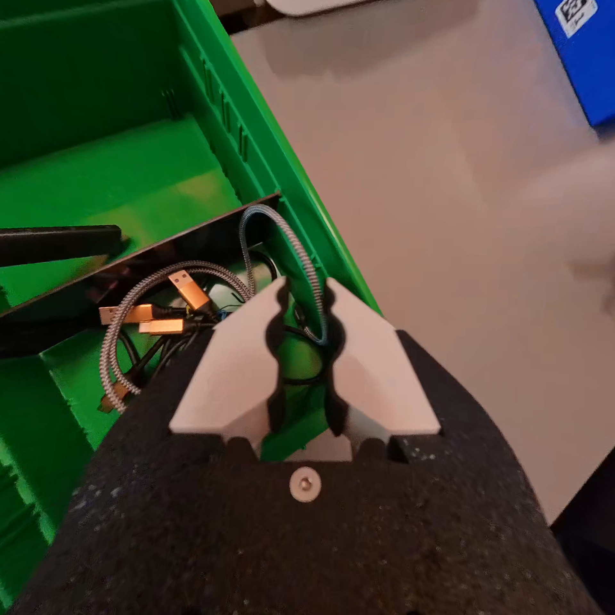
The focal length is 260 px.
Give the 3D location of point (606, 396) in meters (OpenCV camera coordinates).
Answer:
(0.344, 0.103, 0.297)

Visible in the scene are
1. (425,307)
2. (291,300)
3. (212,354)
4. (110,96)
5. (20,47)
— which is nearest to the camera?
(212,354)

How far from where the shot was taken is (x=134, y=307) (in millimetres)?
174

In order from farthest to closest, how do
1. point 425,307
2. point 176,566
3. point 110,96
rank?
1. point 425,307
2. point 110,96
3. point 176,566

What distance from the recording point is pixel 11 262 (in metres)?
0.147

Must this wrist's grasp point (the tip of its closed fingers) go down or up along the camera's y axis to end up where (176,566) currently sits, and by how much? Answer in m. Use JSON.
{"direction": "down", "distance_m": 0.055}

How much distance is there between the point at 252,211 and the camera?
0.498 feet

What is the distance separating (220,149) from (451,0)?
0.358 meters

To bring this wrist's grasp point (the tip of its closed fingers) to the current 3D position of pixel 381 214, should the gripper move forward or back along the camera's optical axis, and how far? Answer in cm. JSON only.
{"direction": "forward", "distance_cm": 10.8}

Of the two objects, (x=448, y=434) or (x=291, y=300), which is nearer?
(x=448, y=434)

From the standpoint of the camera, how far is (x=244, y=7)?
25.1cm

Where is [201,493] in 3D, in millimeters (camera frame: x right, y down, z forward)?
(-20, 35, 49)

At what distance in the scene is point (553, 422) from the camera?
10.95 inches

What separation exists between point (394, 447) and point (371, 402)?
1.2 centimetres

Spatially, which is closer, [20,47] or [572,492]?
[20,47]

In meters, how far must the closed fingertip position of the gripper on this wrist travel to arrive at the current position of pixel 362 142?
0.199

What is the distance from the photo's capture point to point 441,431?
63mm

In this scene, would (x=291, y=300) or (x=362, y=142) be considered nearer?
(x=291, y=300)

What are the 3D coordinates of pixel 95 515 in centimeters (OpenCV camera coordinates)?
(-4.0, 3.9, 4.9)

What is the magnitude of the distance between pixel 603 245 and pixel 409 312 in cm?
28.8

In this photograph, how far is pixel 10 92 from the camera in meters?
0.158

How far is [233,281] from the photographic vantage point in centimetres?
19.8

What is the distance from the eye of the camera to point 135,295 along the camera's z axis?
0.536ft

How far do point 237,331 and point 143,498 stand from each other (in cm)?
5.4

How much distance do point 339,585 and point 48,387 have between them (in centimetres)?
23.0

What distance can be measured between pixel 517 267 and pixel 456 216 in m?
0.093

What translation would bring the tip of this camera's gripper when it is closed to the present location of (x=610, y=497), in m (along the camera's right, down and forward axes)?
(0.343, 0.229, 0.139)
